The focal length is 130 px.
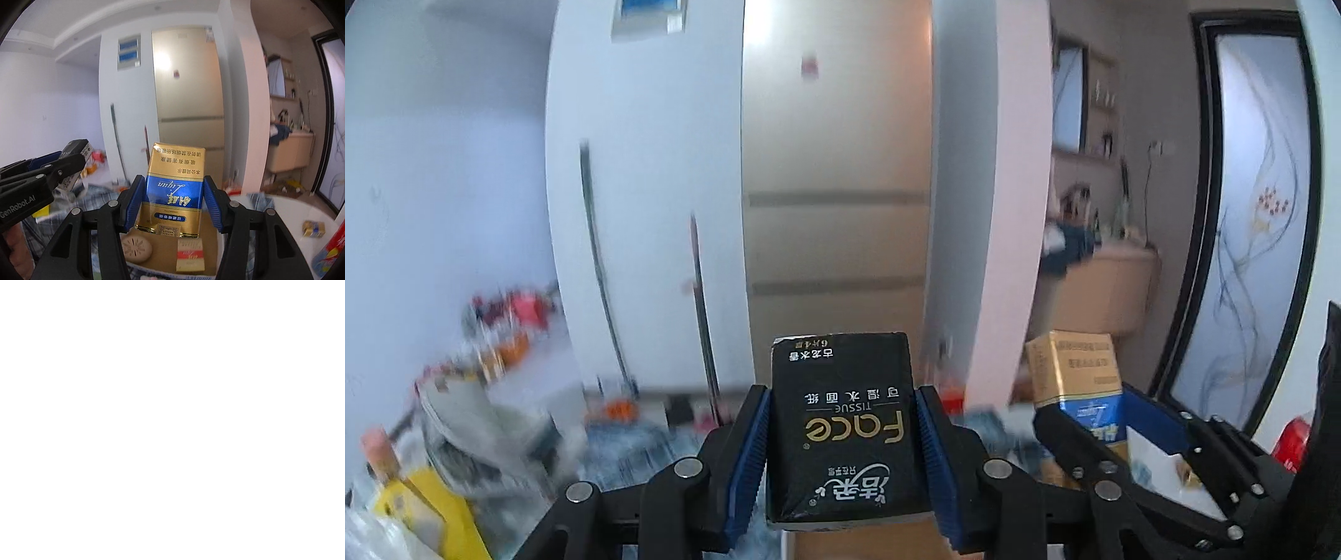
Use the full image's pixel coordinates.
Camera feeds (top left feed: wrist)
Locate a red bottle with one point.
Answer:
[332,254]

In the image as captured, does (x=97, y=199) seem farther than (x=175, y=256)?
Yes

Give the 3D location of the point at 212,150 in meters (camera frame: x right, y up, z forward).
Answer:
(0.329, -0.050, 1.031)

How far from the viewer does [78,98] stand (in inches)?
94.58

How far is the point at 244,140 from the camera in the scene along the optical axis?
1.13 metres

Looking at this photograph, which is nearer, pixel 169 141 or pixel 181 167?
pixel 181 167

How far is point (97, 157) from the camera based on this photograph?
262.9 centimetres

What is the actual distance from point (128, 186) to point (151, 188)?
1.89 m

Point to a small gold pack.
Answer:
[314, 229]

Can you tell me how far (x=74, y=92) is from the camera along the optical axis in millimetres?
2252

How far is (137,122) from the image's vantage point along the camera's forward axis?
1.58 metres

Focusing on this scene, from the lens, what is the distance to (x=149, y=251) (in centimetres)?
22.2

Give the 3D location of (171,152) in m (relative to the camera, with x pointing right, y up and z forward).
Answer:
(-0.001, -0.008, 0.127)

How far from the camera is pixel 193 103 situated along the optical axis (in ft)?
3.16

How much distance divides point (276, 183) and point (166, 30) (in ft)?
7.67

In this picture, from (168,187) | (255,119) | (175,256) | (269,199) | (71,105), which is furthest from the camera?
(71,105)

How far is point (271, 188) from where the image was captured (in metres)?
1.40

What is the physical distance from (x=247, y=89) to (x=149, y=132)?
3.873 ft

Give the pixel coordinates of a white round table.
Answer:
(302, 213)

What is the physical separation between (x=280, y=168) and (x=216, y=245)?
1.36 meters
